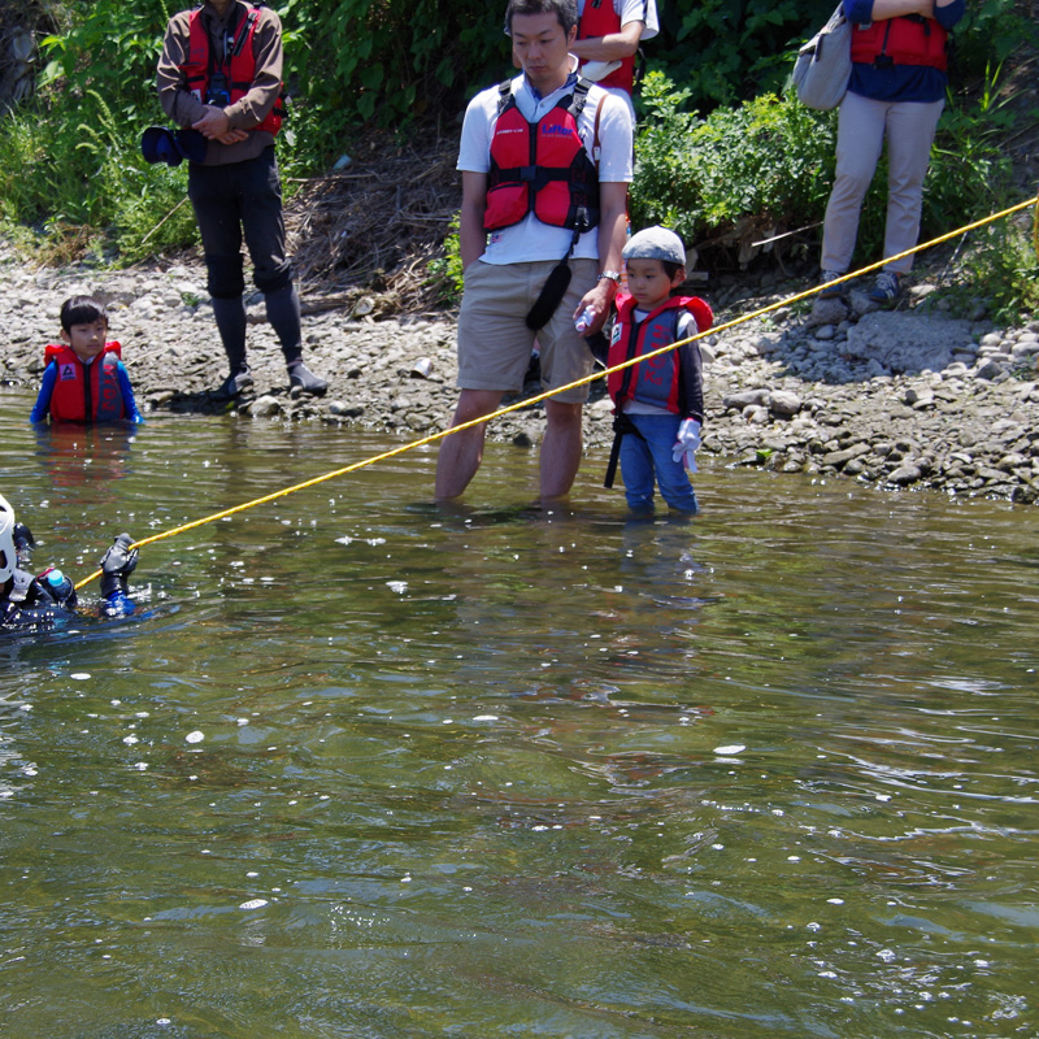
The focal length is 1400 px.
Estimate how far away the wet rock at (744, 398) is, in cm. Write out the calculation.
Opposite edges: (723, 403), (769, 395)
Real span ≈ 31.8 cm
Span in the image = √((769 − 723)² + (403 − 395)²) = 47 px
Distance = focal length × real span / span in the image = 1400 × 31.8 / 47 = 947.2 cm
